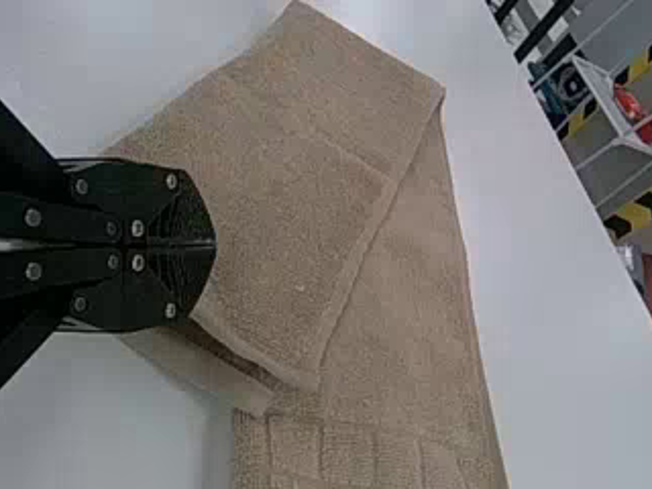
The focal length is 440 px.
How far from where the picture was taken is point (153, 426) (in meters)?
0.212

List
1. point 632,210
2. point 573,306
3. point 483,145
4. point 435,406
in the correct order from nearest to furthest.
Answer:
1. point 435,406
2. point 573,306
3. point 483,145
4. point 632,210

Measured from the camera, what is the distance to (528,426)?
0.976 feet

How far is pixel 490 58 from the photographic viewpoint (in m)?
0.619

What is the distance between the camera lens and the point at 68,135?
27.7 centimetres

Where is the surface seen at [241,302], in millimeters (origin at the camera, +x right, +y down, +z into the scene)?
(-47, 33, 254)

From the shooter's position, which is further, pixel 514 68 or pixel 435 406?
pixel 514 68

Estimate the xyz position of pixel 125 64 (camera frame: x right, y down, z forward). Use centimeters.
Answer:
(-14.2, -12.9, 32.6)

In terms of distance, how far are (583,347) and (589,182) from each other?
86.81 inches

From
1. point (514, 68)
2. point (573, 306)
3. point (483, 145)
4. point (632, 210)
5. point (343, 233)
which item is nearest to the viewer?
point (343, 233)

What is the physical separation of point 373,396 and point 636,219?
2.281m

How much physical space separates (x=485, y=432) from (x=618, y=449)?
141mm

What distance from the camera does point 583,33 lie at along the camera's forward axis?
238.3 centimetres

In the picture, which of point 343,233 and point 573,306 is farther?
point 573,306

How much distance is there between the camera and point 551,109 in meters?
2.504

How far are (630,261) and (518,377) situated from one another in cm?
195.4

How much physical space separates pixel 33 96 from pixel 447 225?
0.989 ft

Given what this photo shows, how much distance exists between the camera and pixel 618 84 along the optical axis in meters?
1.959

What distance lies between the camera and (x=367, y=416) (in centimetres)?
24.8

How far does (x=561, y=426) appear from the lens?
1.012ft

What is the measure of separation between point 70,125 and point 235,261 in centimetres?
13.2

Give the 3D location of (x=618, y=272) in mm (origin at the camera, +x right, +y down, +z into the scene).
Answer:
(321, 30, 457)

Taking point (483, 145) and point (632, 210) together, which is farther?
point (632, 210)
